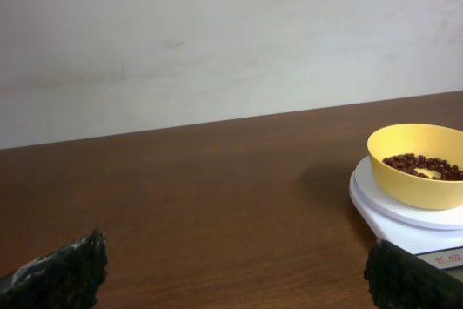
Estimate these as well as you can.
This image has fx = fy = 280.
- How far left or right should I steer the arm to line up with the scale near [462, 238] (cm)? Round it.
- Estimate: 21 cm right.
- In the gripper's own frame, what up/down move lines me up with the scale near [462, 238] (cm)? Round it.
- The gripper should go 12 cm down.
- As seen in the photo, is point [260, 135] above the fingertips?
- Yes.
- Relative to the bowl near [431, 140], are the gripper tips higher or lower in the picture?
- The gripper tips are lower in the picture.
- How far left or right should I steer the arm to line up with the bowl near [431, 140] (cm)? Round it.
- Estimate: 23 cm right.
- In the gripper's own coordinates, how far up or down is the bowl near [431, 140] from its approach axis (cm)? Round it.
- Shift 7 cm down.
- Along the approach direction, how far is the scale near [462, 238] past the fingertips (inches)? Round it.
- Something like 5 in.
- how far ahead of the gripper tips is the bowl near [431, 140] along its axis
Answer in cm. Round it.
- 24 cm more.
